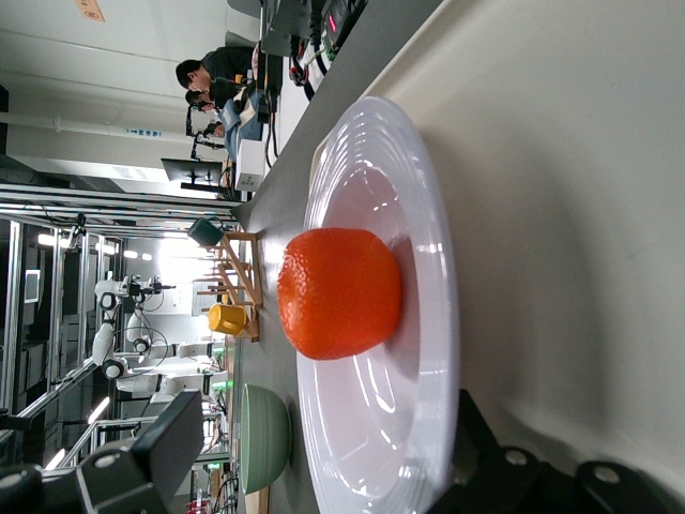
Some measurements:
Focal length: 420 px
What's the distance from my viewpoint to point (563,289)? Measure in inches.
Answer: About 4.8 in
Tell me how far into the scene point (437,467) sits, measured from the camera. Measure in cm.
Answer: About 11.3 cm
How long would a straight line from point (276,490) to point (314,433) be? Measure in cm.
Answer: About 43.8 cm
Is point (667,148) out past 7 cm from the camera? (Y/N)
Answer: Y
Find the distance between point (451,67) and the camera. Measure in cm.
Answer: About 18.3 cm
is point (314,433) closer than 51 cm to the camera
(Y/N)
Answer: Y
